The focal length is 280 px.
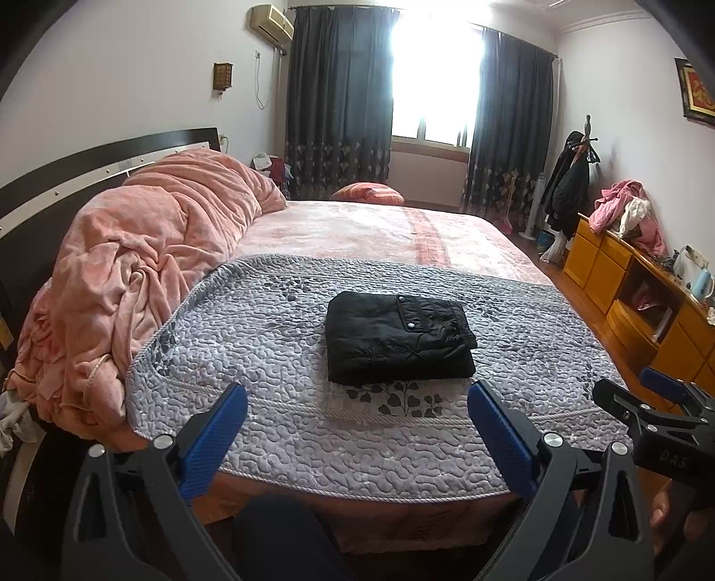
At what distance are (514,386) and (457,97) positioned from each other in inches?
139.58

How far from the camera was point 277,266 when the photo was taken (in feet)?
2.976

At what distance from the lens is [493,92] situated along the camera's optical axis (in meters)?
2.297

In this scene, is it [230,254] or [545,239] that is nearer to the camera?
[230,254]

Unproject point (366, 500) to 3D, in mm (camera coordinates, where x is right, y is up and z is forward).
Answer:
(15, -311, 352)

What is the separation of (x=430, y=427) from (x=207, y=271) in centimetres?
71.4

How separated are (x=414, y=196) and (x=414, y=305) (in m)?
3.048

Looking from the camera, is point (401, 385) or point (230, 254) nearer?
point (401, 385)

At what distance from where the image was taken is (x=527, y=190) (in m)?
2.937

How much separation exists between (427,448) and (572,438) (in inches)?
13.98

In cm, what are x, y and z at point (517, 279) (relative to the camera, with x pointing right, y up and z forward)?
(65.8, 9.8, 98.5)

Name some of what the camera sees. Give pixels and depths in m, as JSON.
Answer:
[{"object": "pink blanket", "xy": [147, 251], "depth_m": 0.549}, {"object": "black pants", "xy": [395, 340], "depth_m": 0.525}]

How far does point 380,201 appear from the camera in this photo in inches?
78.69

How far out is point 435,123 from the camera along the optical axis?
2807 mm

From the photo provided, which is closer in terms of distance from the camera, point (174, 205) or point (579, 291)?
point (174, 205)

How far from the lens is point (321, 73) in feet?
7.781

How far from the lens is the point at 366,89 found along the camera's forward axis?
8.152 ft

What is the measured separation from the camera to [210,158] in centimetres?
102.6
